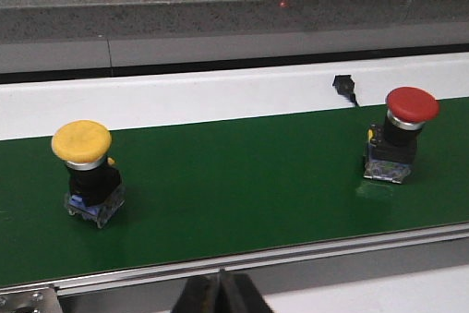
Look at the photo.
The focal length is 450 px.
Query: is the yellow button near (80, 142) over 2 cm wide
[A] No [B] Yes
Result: B
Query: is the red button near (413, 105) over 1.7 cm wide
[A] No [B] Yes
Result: B
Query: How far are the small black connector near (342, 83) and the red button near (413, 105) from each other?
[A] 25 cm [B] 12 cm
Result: A
